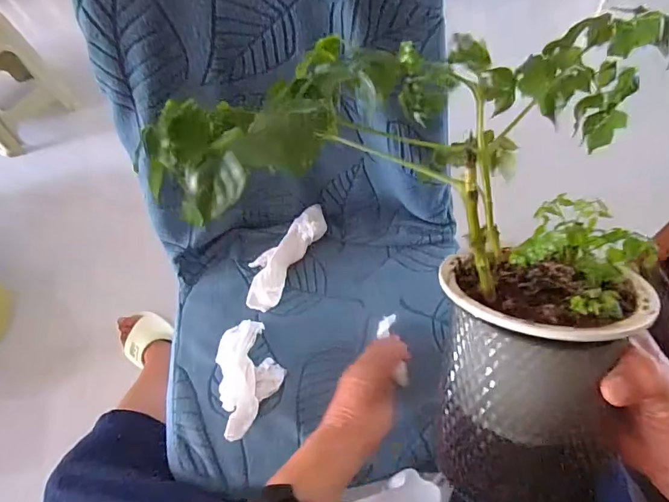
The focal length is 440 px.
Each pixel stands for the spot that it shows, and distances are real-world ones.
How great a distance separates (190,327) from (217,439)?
5.81 inches

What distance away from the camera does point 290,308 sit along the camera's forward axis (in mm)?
585

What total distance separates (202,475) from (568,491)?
0.365m

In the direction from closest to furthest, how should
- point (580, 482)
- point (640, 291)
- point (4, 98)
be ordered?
1. point (640, 291)
2. point (580, 482)
3. point (4, 98)

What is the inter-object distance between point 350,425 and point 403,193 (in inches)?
12.05

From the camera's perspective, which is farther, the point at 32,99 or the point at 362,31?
the point at 32,99

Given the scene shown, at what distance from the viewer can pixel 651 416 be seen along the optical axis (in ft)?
0.780

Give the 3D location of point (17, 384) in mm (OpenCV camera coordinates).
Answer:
(-1053, 442, 1474)

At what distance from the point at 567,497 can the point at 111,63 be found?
56.2cm

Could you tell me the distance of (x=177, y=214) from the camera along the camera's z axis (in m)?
0.580

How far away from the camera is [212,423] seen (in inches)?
20.33

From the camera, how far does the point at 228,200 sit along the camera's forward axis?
20.1 cm

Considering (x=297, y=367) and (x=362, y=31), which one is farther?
(x=297, y=367)

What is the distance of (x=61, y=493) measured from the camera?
1.554 ft

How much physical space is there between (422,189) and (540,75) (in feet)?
0.862

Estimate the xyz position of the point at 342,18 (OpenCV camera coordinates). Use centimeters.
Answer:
(0.8, -22.3, 42.7)

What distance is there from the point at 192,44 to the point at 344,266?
323mm

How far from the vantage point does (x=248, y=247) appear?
25.01 inches

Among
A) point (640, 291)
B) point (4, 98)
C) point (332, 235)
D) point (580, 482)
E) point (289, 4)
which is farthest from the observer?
point (4, 98)

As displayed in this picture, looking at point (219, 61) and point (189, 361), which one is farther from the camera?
point (189, 361)

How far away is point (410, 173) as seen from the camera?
56.3 centimetres

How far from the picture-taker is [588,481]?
360mm

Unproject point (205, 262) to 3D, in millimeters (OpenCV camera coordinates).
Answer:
(-181, 16, 622)
